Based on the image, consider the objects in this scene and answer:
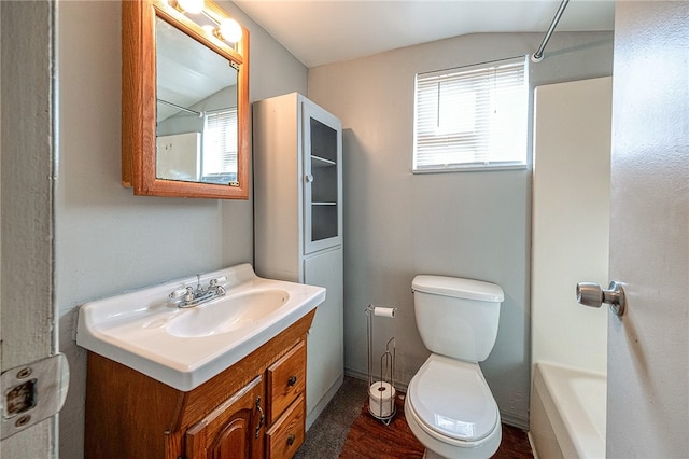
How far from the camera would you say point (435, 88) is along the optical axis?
5.70 feet

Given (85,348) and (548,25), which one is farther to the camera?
(548,25)

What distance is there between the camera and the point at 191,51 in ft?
3.72

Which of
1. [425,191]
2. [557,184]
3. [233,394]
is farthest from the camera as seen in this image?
[425,191]

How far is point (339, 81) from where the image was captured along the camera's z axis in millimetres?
1929

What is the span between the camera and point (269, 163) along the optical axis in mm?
1469

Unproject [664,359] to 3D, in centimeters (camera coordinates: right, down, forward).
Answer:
(51, 20, 43)

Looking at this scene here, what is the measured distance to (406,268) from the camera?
1809 millimetres

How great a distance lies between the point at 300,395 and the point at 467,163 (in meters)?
1.57

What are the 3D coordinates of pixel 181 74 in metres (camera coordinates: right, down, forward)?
(-0.66, -0.63, 1.11)

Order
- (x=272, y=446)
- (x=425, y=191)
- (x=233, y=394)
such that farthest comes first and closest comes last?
(x=425, y=191) > (x=272, y=446) > (x=233, y=394)

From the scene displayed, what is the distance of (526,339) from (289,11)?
2.22 meters

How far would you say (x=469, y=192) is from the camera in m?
1.64

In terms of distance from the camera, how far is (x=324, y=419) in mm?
1593

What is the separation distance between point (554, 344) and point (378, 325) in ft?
3.24

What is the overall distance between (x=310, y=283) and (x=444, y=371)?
32.5 inches

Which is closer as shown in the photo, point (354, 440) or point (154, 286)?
point (154, 286)

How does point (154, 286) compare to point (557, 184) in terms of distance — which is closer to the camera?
point (154, 286)

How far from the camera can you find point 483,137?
1.64 m

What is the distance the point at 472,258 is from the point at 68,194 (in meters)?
1.83

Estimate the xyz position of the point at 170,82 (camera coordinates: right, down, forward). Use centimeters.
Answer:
(-68, -57, 106)

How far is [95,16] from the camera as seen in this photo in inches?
35.3

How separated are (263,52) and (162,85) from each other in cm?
77
